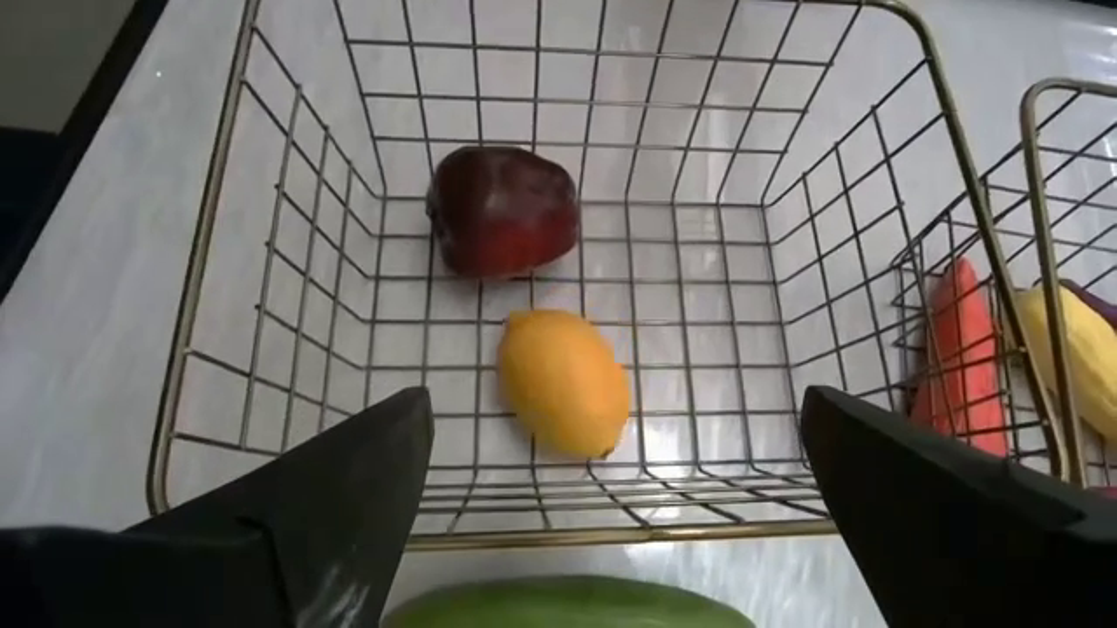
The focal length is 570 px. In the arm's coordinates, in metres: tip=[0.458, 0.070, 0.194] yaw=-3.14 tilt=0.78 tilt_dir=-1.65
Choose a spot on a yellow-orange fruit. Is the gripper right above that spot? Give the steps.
Yellow-orange fruit: pixel (562, 379)
Where the gripper would land: (553, 506)
Gap right in the picture ~ 0.000 m
Gap up in the picture ~ 0.051 m
Picture right, in the arm's axes = (cos(yaw), sin(yaw)) = (cos(-3.14), sin(-3.14)) = (-1.000, -0.002)
Picture up, in the arm's axes = (-sin(yaw), cos(yaw)) = (0.002, -1.000)
Move = gap right * picture right + gap up * picture up = 0.000 * (-1.000, -0.002) + 0.051 * (0.002, -1.000) = (0.000, -0.051) m
New position = tip + move = (0.458, 0.070) + (0.000, -0.051) = (0.458, 0.019) m
Length of the move = sqrt(0.000**2 + (-0.051)**2) = 0.051 m
Lined up (within 0.02 m)? 0.051 >= 0.02, so no
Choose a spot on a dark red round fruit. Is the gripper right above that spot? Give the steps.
Dark red round fruit: pixel (507, 208)
Where the gripper would land: (553, 506)
Gap right in the picture ~ -0.029 m
Gap up in the picture ~ 0.131 m
Picture right, in the arm's axes = (cos(yaw), sin(yaw)) = (cos(-3.14), sin(-3.14)) = (-1.000, -0.002)
Picture up, in the arm's axes = (-sin(yaw), cos(yaw)) = (0.002, -1.000)
Move = gap right * picture right + gap up * picture up = -0.029 * (-1.000, -0.002) + 0.131 * (0.002, -1.000) = (0.029, -0.131) m
New position = tip + move = (0.458, 0.070) + (0.029, -0.131) = (0.487, -0.061) m
Length of the move = sqrt(0.029**2 + (-0.131)**2) = 0.134 m
Lined up (within 0.02 m)? 0.134 >= 0.02, so no
